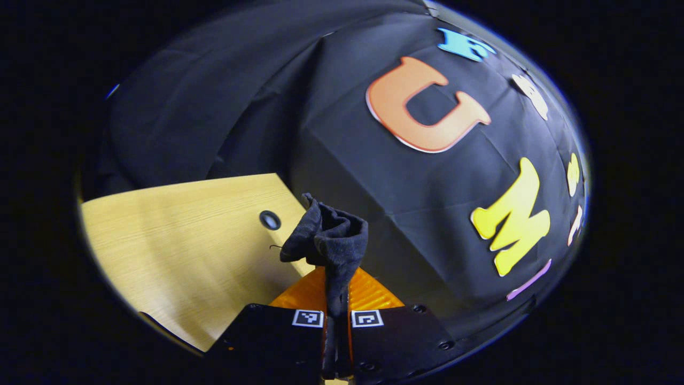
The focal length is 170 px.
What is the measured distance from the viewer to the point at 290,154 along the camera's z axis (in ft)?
1.592

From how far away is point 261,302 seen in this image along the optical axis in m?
0.236

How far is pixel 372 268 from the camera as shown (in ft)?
1.544

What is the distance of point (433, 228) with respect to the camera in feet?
1.264

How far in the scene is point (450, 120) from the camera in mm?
323

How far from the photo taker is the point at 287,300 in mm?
76

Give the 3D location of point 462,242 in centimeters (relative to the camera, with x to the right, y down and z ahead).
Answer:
(32.8, 14.7, 36.6)

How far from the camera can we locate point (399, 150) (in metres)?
0.377

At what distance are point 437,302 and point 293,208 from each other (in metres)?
0.611

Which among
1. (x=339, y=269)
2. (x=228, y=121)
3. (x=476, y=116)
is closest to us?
(x=339, y=269)

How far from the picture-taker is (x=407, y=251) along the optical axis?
418mm

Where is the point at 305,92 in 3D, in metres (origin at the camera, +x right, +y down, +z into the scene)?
(-0.106, -0.342, 0.410)

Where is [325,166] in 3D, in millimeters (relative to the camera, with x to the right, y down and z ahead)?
(-43, -85, 442)

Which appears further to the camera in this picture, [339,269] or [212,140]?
[212,140]

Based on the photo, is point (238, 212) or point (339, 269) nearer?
point (339, 269)

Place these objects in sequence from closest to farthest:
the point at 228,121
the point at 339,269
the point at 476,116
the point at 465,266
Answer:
the point at 339,269 → the point at 476,116 → the point at 465,266 → the point at 228,121

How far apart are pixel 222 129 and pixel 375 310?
707 millimetres

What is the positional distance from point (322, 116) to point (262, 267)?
44.1 cm

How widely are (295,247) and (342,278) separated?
0.045 m

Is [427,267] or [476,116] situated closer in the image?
[476,116]

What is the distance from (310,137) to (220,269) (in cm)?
41.9

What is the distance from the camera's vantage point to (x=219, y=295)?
0.186 metres

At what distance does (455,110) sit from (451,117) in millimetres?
29
